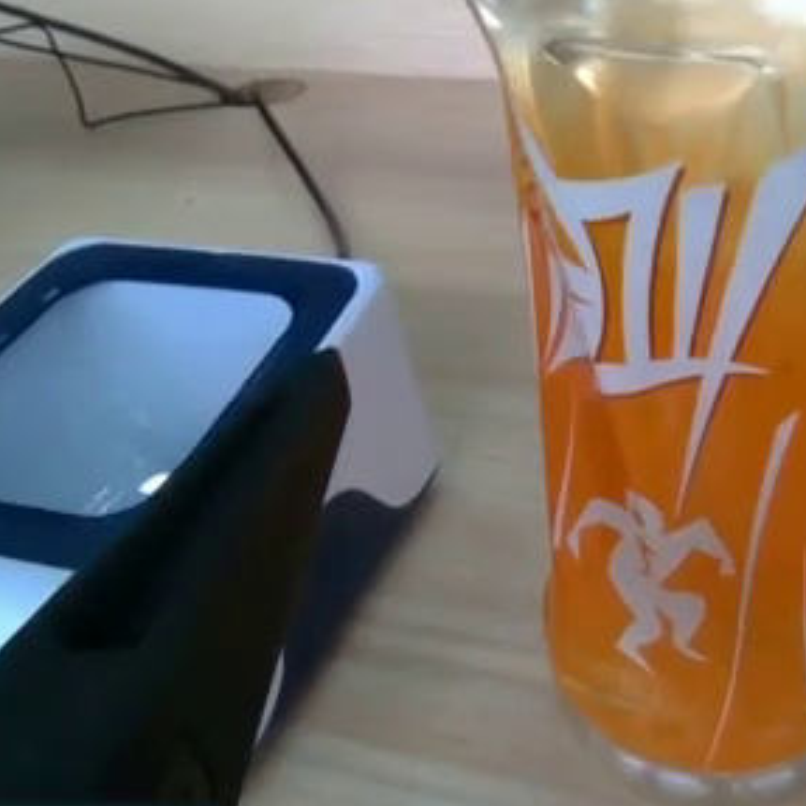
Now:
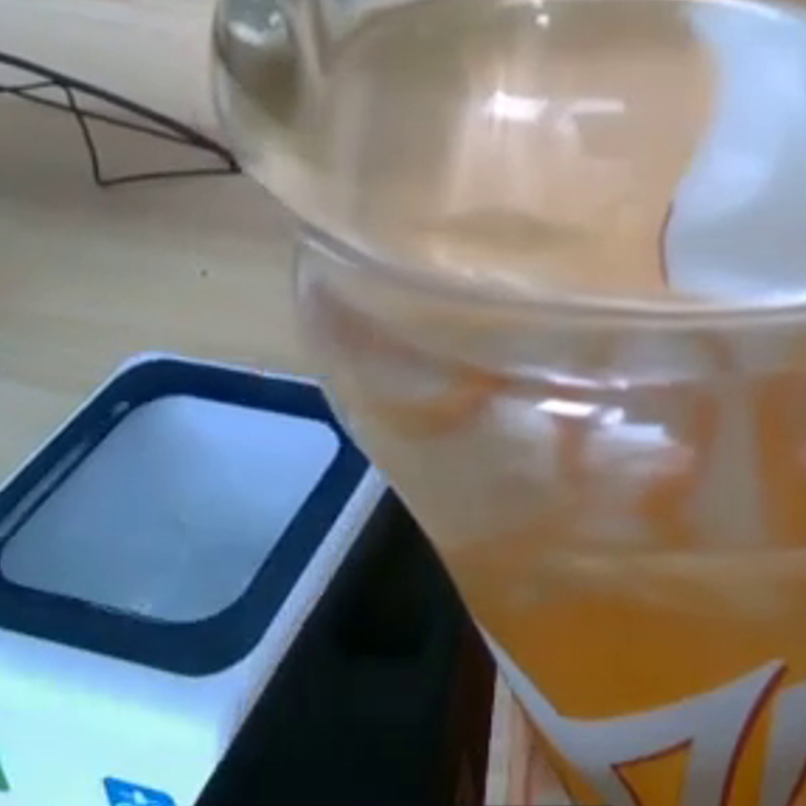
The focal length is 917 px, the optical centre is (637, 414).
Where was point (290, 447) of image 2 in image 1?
[243, 322]
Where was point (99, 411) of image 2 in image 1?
[25, 300]
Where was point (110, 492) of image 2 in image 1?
[34, 384]
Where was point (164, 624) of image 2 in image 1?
[81, 518]
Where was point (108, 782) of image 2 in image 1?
hidden
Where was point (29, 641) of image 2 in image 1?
out of view
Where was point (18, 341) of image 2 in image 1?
out of view
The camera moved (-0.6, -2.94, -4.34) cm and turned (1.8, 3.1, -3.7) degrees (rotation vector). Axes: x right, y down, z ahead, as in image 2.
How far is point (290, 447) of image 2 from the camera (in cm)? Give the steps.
In image 1: (243, 322)
Lens distortion: small
With the camera's turn undone = (243, 322) rotated by (-1.8, -3.1, 3.7) degrees = (190, 322)
Parallax in y = 322 - 447 = -125 px
Pixels from centre = 322 - 414 = -92 px
Depth = (focal length * move down - pixels from centre * move ahead) / parallax = (917 * (-2.94) - (-92) * (-4.34)) / (-125) = (-2695.98 - 399.28) / (-125) = -3095.26 / (-125) = 24.8 cm
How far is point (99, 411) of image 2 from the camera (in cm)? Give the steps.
In image 1: (25, 300)
Lens distortion: small
With the camera's turn undone = (25, 300) rotated by (-1.8, -3.1, 3.7) degrees = (-38, 283)
Parallax in x = -38 - 99 = -137 px
Pixels from centre = -38 - 637 = -675 px
Depth = (focal length * move right - pixels from centre * move ahead) / parallax = (917 * (-0.6) - (-675) * (-4.34)) / (-137) = (-550.2 - 2929.5) / (-137) = -3479.7 / (-137) = 25.4 cm
